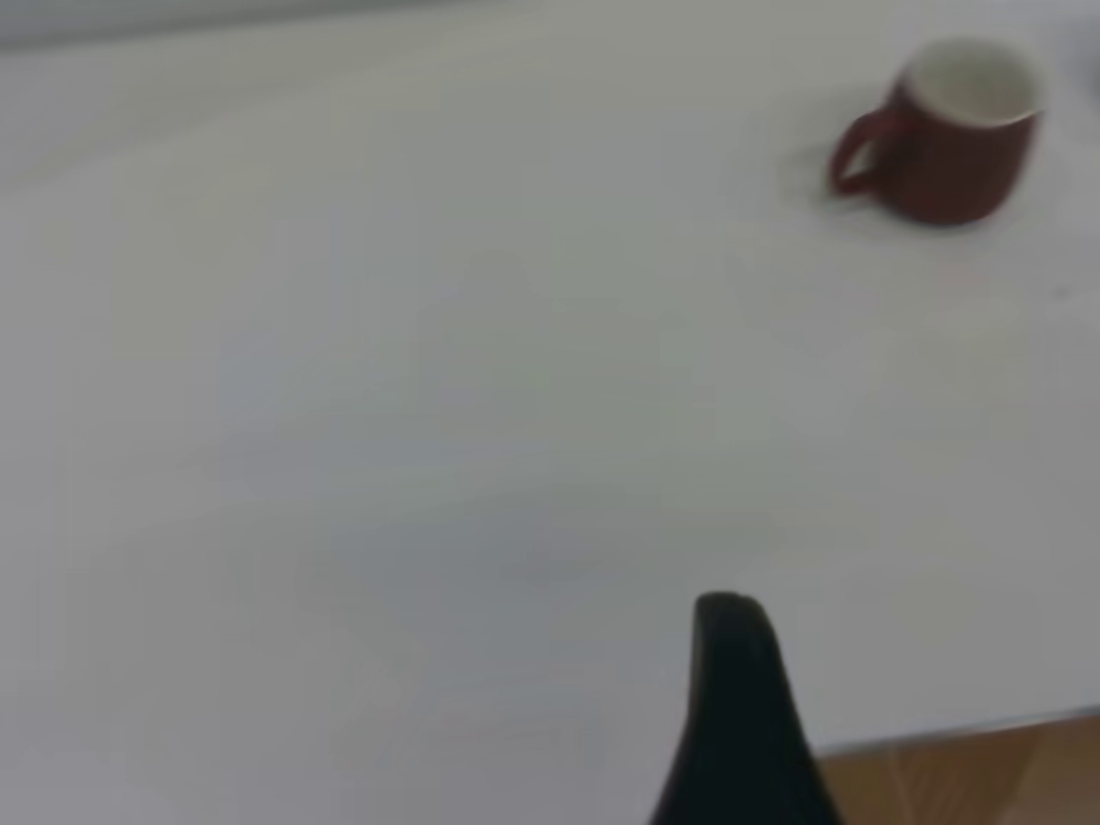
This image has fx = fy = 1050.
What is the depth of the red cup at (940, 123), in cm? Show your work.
True size ≈ 9.6 cm
Edges: (909, 217), (968, 40)
Apparent size = √((968 - 909)² + (217 - 40)²) = 187 px
Depth = focal length × true size / apparent size = 1050 × 9.6 / 187 = 53.9 cm
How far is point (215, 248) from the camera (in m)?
0.568
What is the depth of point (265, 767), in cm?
42.3
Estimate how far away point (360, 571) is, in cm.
47.0
